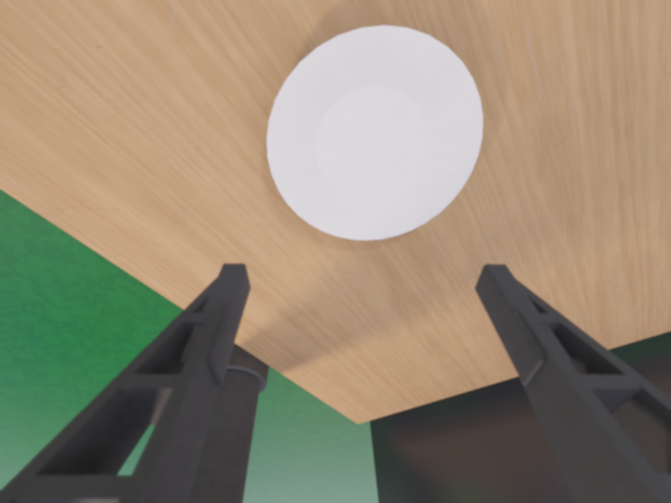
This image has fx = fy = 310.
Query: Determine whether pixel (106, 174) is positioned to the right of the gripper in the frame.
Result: No.
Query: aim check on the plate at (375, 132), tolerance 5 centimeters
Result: Yes.
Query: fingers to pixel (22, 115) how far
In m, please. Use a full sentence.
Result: Measured at the fingertips, my distance to pixel (22, 115) is 0.278 meters.
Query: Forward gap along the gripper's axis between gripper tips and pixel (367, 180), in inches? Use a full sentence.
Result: Pixel (367, 180) lies ahead of the gripper tips, along the gripper axis, by 6.3 inches.
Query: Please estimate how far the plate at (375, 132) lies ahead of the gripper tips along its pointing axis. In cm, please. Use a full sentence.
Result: Moving straight along its axis, the tool tip reaches the level of the plate at (375, 132) after 16.0 centimeters.
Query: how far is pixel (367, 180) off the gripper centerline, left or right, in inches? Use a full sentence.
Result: The left-right offset of pixel (367, 180) with respect to the end effector is 0.7 inches right.
